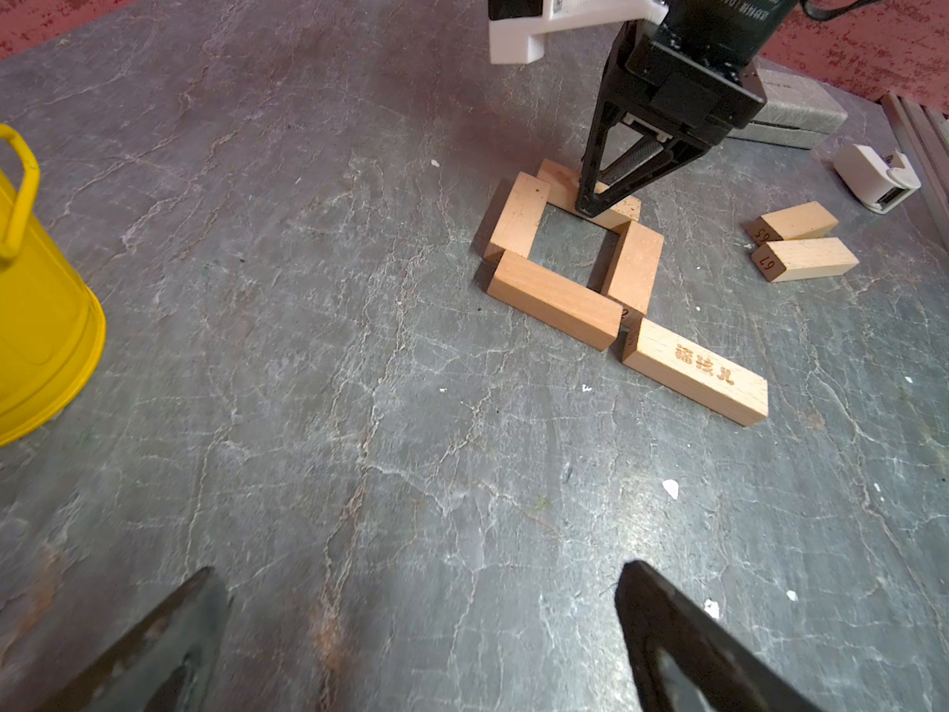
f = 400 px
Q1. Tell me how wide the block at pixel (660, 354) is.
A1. 3cm.

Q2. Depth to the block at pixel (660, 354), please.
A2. 23cm.

